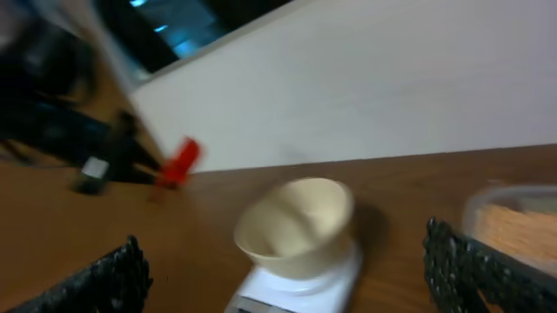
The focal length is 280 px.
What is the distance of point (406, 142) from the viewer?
1.923ft

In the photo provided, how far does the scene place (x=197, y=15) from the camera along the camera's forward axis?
0.75 meters

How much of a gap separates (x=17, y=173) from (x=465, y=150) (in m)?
1.10

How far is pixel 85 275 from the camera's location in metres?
0.07

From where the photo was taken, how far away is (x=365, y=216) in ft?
1.58

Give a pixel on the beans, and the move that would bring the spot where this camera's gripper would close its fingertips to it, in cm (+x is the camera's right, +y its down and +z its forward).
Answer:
[522,230], offset (25.7, 4.4, 19.7)

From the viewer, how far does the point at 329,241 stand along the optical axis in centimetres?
33.6

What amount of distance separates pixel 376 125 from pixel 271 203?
0.960 feet

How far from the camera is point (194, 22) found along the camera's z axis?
2.497 feet

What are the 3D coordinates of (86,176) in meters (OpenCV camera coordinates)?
(-0.197, 0.022, 0.292)

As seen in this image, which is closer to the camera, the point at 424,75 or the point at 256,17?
the point at 424,75

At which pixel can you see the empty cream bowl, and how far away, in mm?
[296, 221], 472 mm

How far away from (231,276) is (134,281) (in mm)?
429

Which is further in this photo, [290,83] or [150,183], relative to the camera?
[290,83]

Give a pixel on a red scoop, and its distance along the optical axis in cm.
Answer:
(177, 161), 35.1 cm

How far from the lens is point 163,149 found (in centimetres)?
109.9

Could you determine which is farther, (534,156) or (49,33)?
(534,156)

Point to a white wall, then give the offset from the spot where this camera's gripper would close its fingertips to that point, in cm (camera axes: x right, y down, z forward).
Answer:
(365, 78), offset (17.9, -18.6, 46.4)

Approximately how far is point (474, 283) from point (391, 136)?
0.57 meters

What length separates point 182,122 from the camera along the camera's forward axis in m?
0.95

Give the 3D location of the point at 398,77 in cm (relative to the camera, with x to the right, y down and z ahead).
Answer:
(22.9, -14.5, 52.8)

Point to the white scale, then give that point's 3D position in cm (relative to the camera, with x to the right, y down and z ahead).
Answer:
(296,287), at (2.7, 17.3, 36.7)
